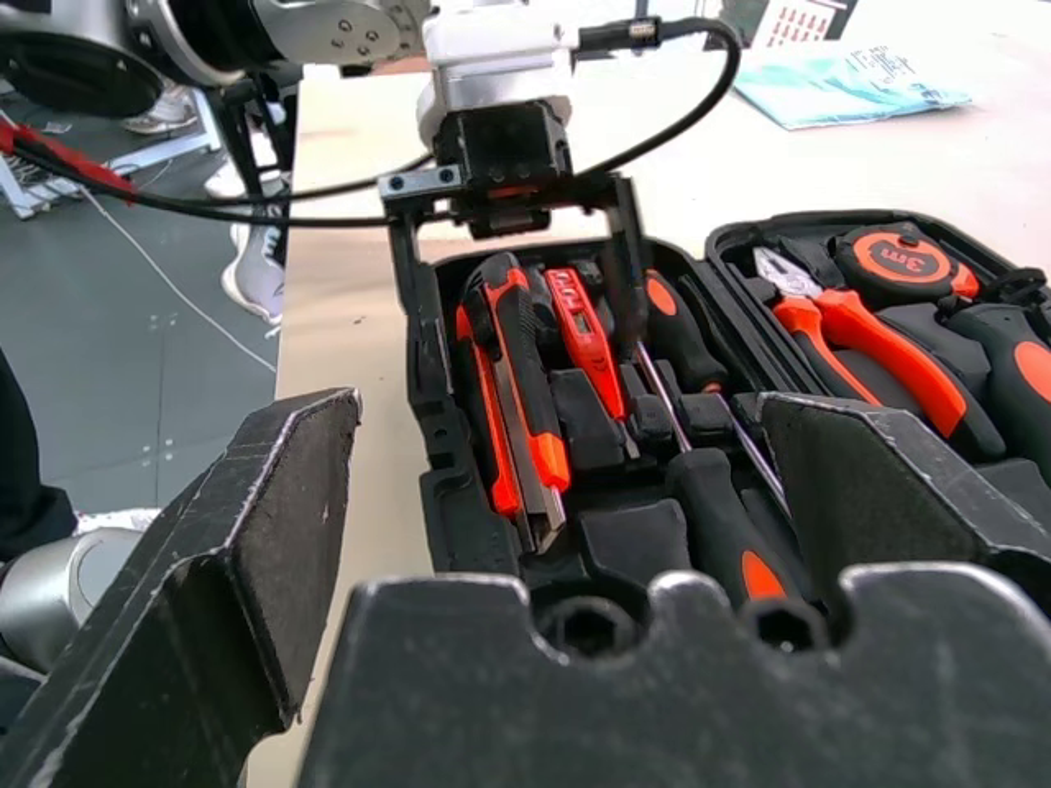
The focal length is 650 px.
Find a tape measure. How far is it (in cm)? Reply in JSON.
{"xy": [892, 263], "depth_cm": 31.6}
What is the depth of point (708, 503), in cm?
21.4
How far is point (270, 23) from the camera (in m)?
0.28
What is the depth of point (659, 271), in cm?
32.9
